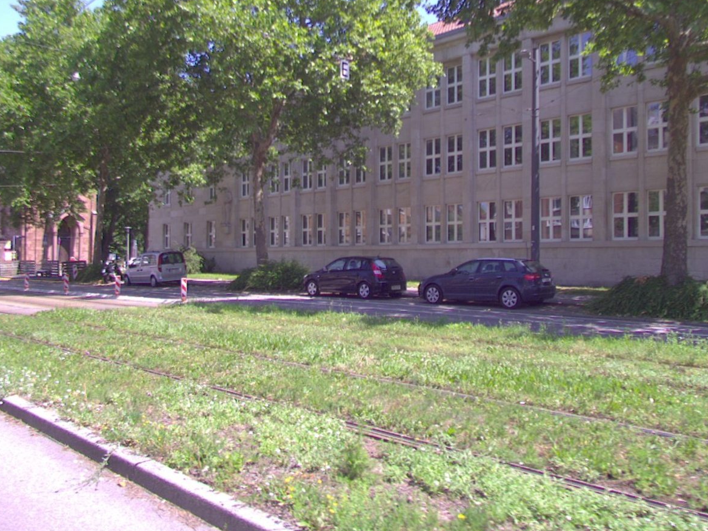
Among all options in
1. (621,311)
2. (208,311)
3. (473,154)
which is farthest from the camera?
(473,154)

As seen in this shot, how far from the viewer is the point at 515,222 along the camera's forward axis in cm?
3315

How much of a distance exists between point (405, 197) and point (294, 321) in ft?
75.2

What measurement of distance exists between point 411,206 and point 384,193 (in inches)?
94.9

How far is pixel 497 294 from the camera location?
17.2 metres

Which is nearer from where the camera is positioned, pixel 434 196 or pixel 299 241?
pixel 434 196

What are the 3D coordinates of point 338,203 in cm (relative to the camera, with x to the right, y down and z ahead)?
(-92, -363, 3647)

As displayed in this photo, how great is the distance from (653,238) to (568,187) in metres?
4.31

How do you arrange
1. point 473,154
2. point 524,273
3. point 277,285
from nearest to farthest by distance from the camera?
1. point 524,273
2. point 277,285
3. point 473,154

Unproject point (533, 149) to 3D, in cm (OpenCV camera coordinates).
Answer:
(825, -518, 2750)

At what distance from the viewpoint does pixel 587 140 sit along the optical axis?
27782mm

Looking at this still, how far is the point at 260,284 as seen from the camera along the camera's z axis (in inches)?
979

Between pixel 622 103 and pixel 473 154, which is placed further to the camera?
pixel 473 154

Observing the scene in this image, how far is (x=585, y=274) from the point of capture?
84.4 feet

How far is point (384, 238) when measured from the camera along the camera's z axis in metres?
34.1

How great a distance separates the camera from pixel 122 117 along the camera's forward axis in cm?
2450

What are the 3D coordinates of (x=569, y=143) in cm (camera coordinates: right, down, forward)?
(965, -528, 2667)

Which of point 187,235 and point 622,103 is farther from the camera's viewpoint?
point 187,235

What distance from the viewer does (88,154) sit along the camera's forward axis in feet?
122

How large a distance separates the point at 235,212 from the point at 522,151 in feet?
68.1

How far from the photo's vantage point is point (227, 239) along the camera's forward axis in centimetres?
4389

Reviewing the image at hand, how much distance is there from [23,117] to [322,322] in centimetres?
2694

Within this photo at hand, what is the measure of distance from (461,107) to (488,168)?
3.42 meters
